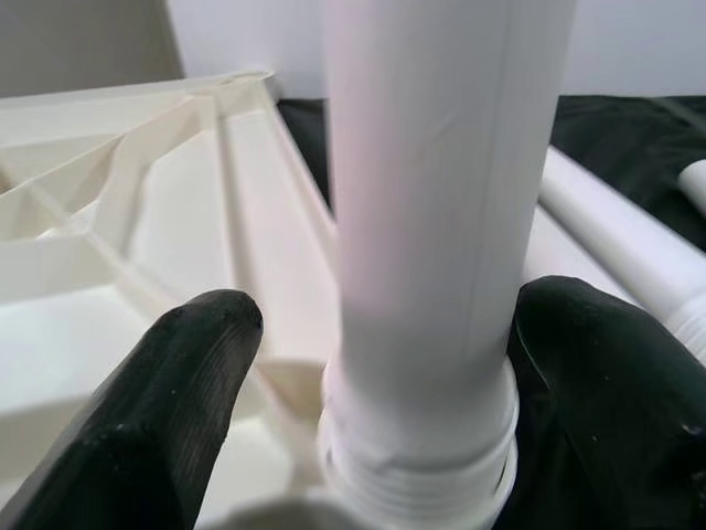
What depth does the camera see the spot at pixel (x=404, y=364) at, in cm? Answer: 8.2 centimeters
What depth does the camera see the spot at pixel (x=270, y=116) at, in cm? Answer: 39.1 centimeters
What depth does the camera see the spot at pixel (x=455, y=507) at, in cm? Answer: 9.2 centimeters
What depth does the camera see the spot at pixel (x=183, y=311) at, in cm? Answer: 7.9 centimeters
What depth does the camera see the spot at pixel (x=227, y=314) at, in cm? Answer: 8.1 centimeters
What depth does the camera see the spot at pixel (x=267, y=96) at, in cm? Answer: 43.0 centimeters
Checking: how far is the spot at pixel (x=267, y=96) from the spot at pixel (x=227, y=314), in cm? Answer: 39.2 centimeters
